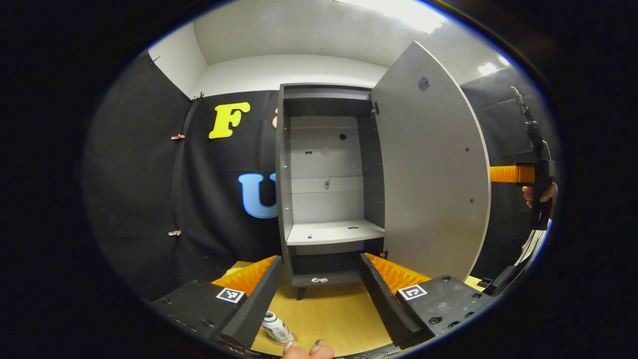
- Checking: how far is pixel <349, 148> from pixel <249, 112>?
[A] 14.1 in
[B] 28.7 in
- [B]
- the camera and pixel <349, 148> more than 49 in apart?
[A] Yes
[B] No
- [B]
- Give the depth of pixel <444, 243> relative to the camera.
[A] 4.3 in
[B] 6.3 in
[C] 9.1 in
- [C]
